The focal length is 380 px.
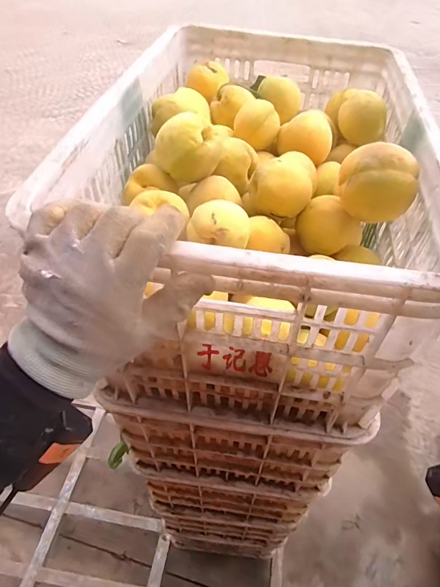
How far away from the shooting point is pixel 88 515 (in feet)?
4.45

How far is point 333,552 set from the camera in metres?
1.42

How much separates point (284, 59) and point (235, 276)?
51.3 cm

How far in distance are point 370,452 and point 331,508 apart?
26.9cm

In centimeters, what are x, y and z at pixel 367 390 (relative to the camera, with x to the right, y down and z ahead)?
(14.7, 9.6, 37.4)

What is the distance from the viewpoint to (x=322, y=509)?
1.49 metres

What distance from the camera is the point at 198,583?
4.312ft

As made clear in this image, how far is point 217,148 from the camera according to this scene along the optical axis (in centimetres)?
43.5

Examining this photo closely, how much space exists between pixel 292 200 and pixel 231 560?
137.6 cm

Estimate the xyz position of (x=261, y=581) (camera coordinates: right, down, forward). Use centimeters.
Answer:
(13.8, 93.8, 125.5)

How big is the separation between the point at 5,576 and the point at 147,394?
1.26 meters

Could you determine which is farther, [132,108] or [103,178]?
[132,108]

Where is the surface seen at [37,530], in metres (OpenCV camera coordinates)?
(-0.644, 0.836, 1.412)

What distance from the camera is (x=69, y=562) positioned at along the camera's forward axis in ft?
4.26

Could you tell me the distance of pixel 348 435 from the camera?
1.470 ft

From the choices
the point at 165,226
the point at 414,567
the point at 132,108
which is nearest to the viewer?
the point at 165,226

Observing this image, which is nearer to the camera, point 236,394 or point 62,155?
point 62,155

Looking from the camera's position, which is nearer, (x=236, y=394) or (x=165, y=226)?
(x=165, y=226)

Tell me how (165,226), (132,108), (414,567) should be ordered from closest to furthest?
(165,226)
(132,108)
(414,567)

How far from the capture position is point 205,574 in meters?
1.33

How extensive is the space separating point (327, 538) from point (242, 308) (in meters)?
1.50

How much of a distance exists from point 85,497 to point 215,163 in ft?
4.61

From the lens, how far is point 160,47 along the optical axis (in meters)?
0.54
